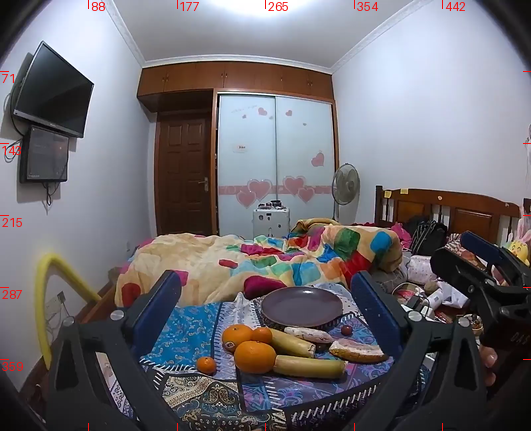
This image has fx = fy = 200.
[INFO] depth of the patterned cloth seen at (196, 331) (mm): 349
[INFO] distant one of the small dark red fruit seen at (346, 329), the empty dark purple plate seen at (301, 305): empty dark purple plate
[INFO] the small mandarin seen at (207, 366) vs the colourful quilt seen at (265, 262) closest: small mandarin
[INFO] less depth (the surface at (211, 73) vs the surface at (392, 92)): surface at (392, 92)
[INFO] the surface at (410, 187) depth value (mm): 1334
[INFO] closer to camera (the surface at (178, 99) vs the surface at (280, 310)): surface at (280, 310)
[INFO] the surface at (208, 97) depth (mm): 2239
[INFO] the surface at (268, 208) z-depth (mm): 2070
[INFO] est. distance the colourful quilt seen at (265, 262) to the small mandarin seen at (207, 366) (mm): 662
